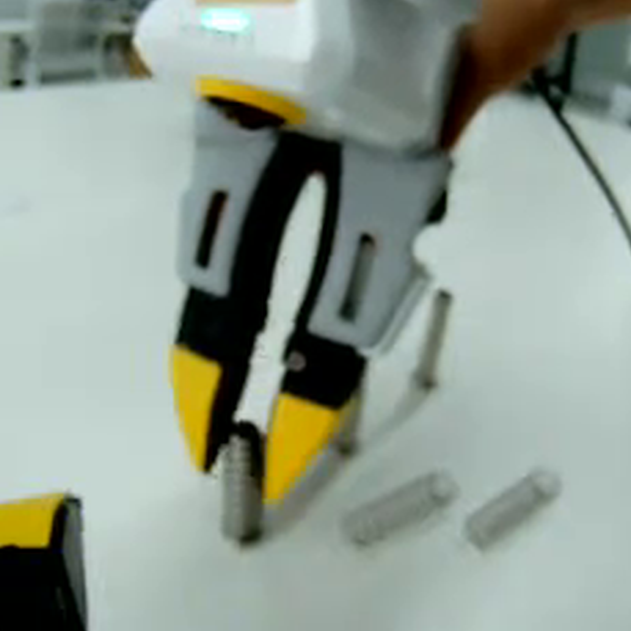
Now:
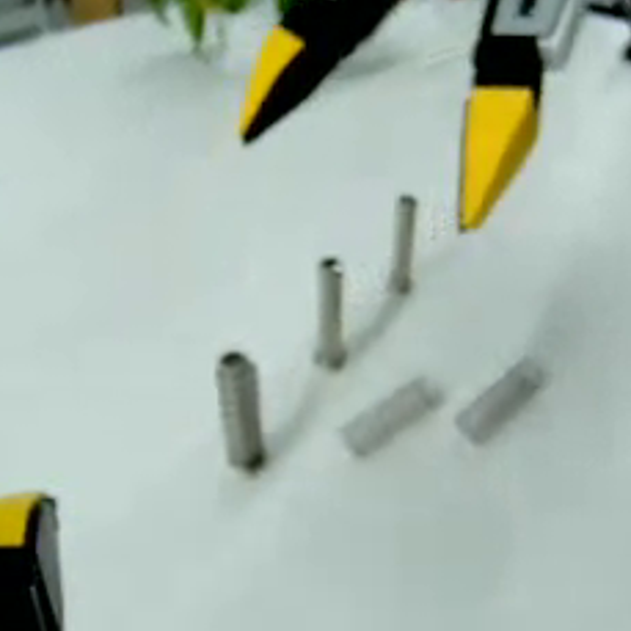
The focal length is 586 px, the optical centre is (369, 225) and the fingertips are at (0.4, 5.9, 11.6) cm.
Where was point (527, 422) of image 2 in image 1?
[535, 531]
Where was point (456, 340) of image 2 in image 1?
[472, 442]
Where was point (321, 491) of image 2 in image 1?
[319, 579]
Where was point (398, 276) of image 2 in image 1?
[423, 372]
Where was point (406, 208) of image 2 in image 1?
[441, 303]
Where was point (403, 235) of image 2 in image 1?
[435, 331]
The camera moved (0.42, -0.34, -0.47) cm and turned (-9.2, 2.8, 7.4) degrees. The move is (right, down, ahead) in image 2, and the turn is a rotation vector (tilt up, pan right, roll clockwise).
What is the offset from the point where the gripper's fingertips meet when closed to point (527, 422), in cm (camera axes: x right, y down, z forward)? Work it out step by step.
Same point in image 1: (535, 531)
Lens distortion: too large to triangulate
Estimated depth ≈ 25.5 cm
Right of the camera ≈ 7.3 cm
Down from the camera ≈ 9.2 cm
Offset = (right, down, depth) - fingertips = (7.3, 9.2, 25.5) - (0.4, 5.9, 11.6) = (6.9, 3.3, 13.9) cm
Between the fingers? no
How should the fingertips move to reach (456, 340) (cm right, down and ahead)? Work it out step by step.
Same point in image 1: (472, 442)
Lens distortion: too large to triangulate
Estimated depth ≈ 30.6 cm
Right of the camera = (x - centre x) × depth / focal length = (456 - 369) × 30.6 / 586 = 4.5 cm
Down from the camera = (y - centre y) × depth / focal length = (340 - 225) × 30.6 / 586 = 6.0 cm
Offset = (right, down, depth) - fingertips = (4.5, 6.0, 30.6) - (0.4, 5.9, 11.6) = (4.1, 0.1, 19.0) cm
Between the fingers? no
